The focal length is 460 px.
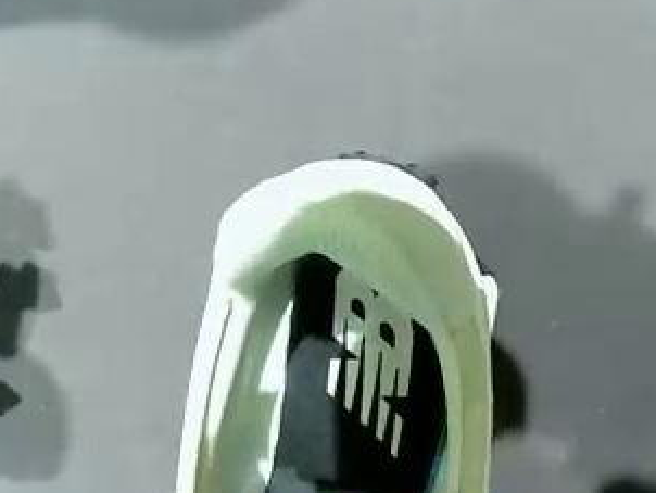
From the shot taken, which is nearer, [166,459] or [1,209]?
[166,459]

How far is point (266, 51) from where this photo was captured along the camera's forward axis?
21.7cm

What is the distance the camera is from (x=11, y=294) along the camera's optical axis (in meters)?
0.223

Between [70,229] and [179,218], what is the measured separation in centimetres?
6.9

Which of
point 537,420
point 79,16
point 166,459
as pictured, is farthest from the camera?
point 79,16

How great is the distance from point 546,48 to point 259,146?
147 mm

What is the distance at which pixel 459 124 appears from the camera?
0.195 m

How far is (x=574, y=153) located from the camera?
18.5 cm

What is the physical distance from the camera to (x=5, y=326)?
22.1 cm

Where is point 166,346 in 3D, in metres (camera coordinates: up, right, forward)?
(-0.044, -0.075, 0.200)

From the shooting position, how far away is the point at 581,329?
17.2 cm

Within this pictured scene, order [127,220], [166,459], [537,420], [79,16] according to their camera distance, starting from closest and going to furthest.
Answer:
[537,420]
[166,459]
[127,220]
[79,16]

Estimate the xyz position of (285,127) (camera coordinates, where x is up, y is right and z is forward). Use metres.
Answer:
(0.056, -0.019, 0.208)

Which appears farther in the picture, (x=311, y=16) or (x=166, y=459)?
(x=311, y=16)

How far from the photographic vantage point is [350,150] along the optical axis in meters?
0.201

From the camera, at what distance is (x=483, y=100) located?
196 millimetres

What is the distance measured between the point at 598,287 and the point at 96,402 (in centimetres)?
24.4

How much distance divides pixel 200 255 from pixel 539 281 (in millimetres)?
148

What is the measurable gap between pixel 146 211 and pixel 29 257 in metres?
0.084

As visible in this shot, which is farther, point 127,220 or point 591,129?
point 127,220

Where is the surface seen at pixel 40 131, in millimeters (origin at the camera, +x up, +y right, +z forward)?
(80, -174, 238)

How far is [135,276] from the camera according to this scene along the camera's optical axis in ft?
0.685

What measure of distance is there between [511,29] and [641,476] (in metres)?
0.223
